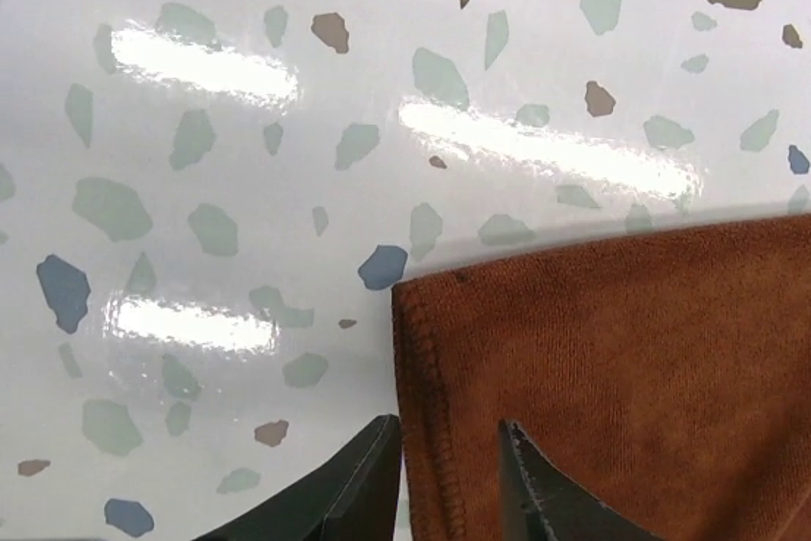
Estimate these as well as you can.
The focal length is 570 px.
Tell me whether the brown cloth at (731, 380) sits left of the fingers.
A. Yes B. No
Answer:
B.
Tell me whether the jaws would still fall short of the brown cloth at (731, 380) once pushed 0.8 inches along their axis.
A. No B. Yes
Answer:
B.
